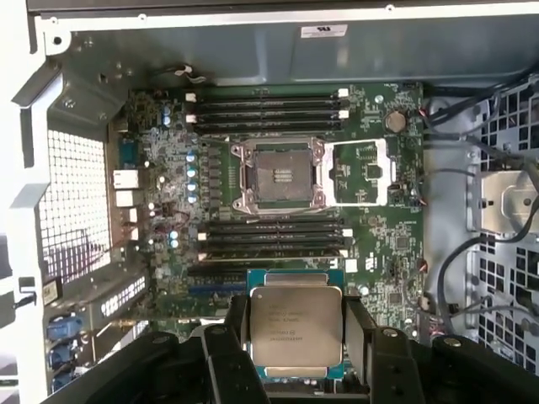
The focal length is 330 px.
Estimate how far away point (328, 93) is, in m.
0.331
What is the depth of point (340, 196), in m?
0.341
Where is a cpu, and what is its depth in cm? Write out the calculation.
Pixel: (296, 327)
Opposite edges: (295, 271), (296, 377)
Apparent size = √((296 - 295)² + (377 - 271)²) = 106 px
Physical size ≈ 4.9 cm
Distance = focal length · physical size / apparent size = 330 · 4.9 / 106 = 15.3 cm
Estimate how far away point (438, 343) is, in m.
0.108
